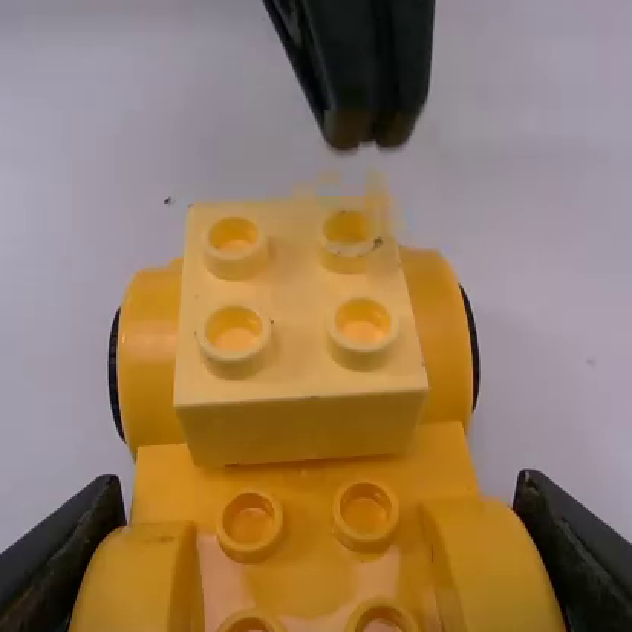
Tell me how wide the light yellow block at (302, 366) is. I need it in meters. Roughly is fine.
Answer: 0.03 m
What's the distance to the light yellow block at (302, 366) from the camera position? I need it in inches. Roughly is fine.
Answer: 3 in
